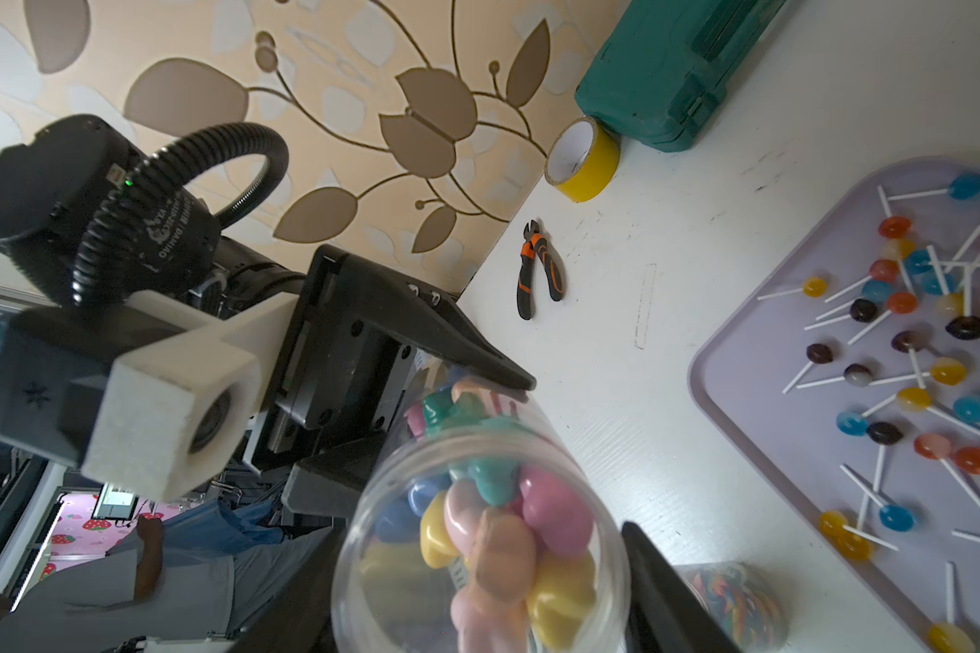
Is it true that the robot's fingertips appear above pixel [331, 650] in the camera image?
yes
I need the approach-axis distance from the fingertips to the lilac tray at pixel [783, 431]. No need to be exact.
16 centimetres
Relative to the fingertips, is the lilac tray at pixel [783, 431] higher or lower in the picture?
higher
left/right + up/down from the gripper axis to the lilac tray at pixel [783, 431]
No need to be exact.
right 23 centimetres and down 10 centimetres
